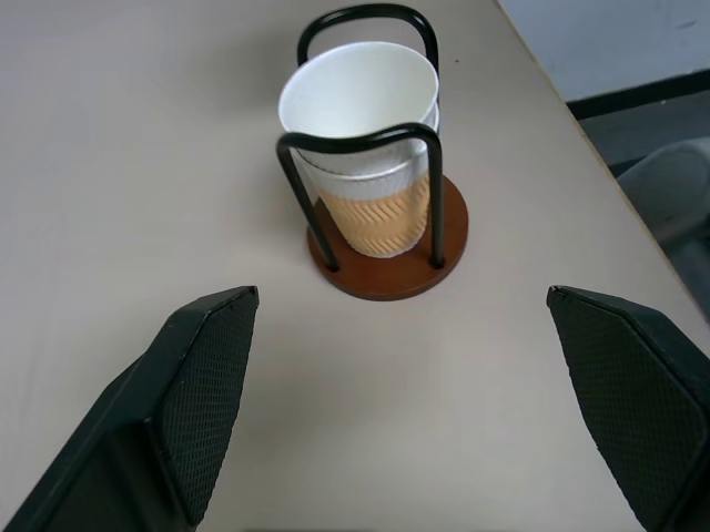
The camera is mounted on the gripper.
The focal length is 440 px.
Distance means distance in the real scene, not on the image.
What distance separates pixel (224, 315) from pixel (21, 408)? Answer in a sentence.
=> The actual distance between pixel (224, 315) and pixel (21, 408) is close to 28.0cm.
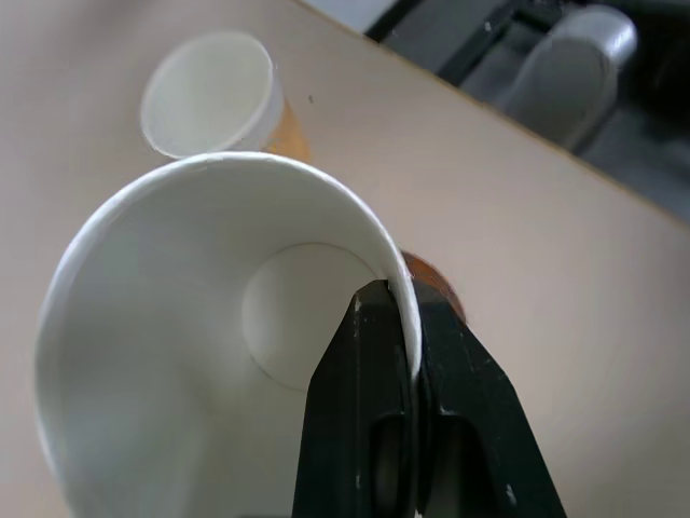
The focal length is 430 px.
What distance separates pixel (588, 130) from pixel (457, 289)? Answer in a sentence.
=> The actual distance between pixel (588, 130) and pixel (457, 289) is close to 27.2cm.
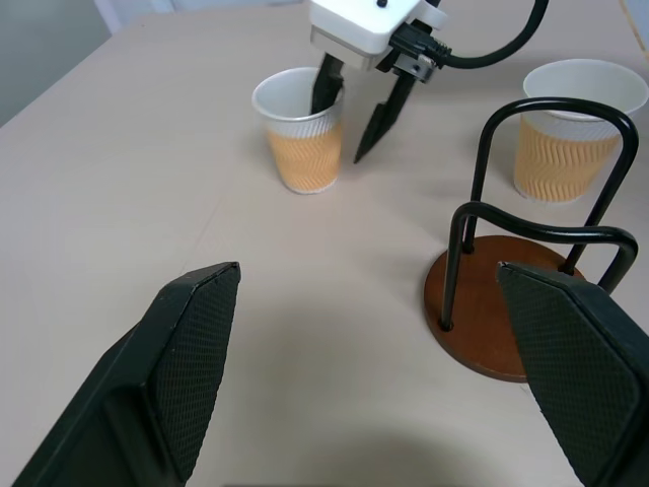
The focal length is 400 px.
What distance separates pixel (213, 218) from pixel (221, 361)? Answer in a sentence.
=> The actual distance between pixel (213, 218) and pixel (221, 361) is close to 29.3cm.
